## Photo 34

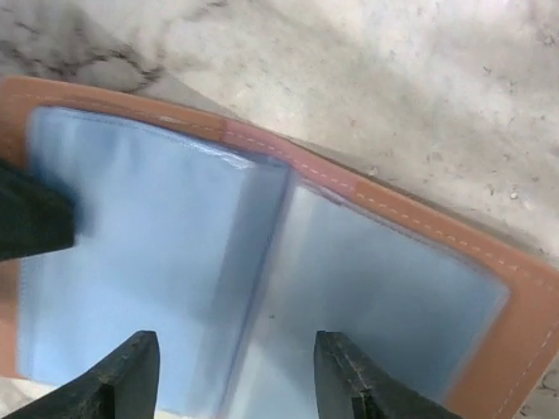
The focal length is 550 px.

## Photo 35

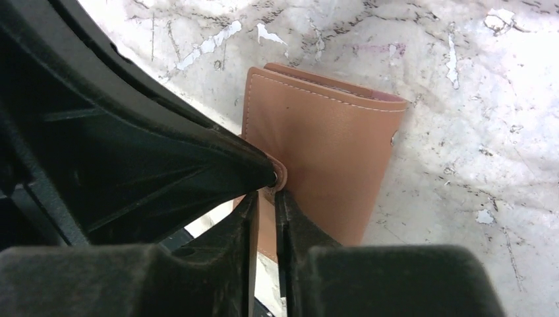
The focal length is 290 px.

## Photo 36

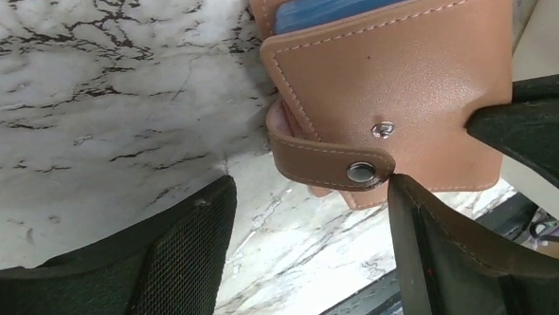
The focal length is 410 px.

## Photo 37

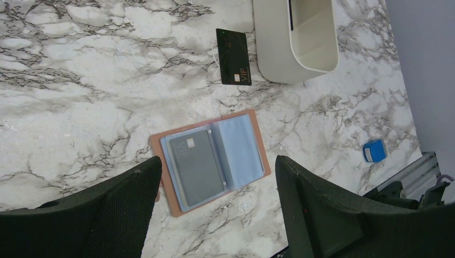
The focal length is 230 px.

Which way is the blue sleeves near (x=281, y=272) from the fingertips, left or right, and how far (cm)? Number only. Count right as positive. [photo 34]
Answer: +1.2
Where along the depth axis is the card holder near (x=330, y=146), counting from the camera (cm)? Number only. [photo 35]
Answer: 12.3
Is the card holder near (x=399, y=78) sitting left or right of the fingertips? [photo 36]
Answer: right
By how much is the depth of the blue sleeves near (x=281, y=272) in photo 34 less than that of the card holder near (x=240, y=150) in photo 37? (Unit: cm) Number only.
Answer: 16.8
